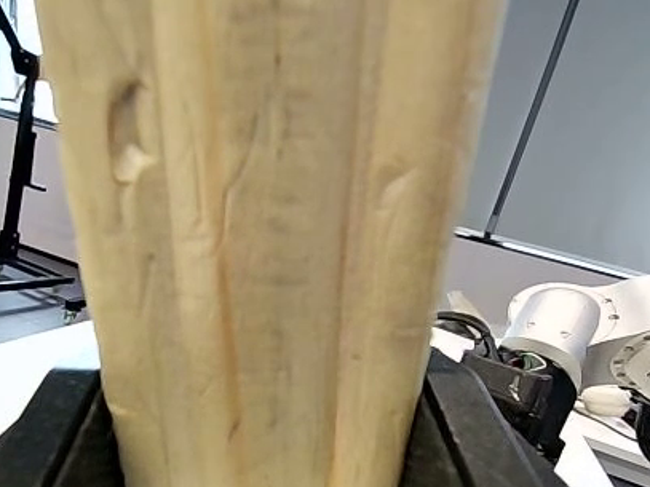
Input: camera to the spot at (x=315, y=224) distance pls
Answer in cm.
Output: 5.7
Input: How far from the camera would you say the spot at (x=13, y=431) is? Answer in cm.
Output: 5.5
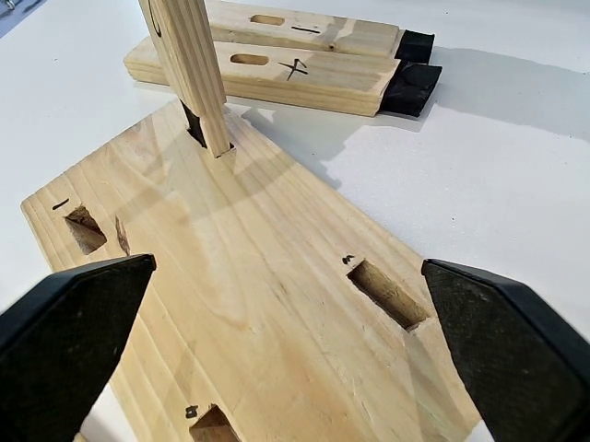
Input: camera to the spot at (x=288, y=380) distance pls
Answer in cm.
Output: 11.5
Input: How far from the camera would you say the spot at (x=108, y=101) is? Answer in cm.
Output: 24.5
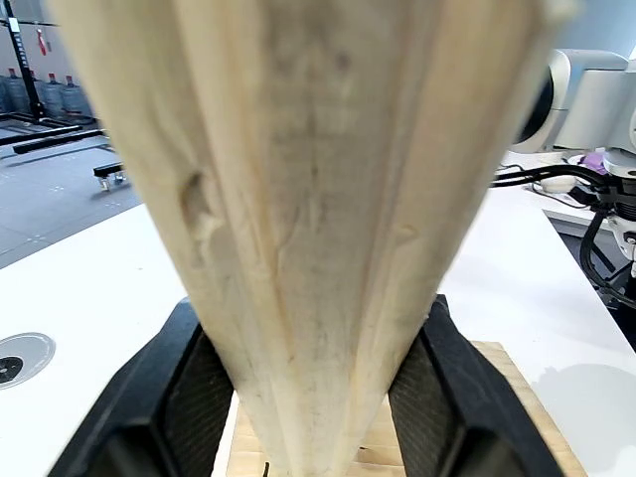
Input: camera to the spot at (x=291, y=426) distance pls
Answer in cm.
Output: 8.0
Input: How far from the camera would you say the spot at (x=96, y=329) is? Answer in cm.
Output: 29.2
